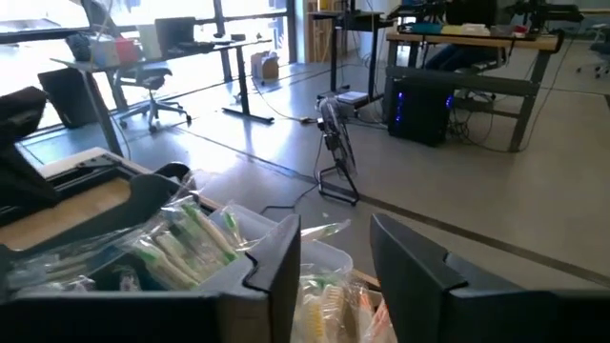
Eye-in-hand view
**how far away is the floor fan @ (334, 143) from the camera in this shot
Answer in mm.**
1903

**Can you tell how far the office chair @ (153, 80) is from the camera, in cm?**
300.2

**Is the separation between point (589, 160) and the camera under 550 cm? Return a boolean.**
true

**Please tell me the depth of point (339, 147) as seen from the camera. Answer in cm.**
189.4

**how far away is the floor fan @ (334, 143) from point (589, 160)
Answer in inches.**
81.8

